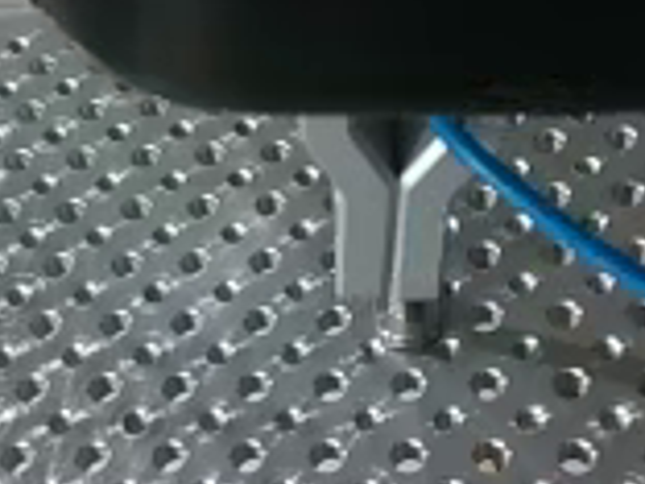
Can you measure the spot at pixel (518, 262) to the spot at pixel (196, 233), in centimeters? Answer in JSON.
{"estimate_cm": 9.1}
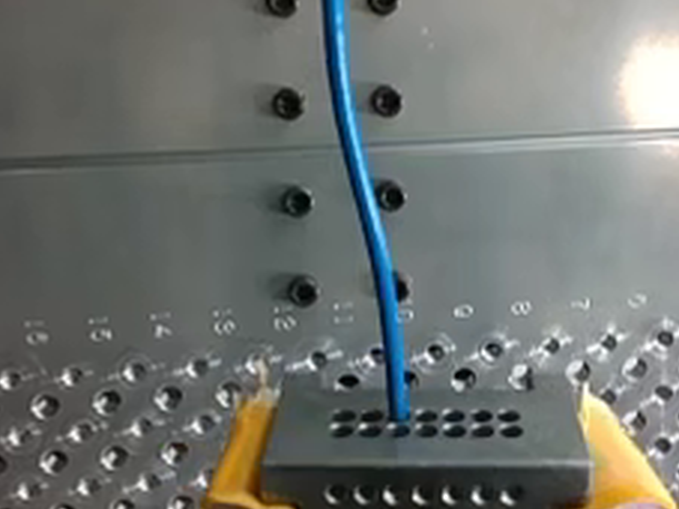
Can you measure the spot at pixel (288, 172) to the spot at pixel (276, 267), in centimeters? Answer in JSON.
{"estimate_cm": 3.2}
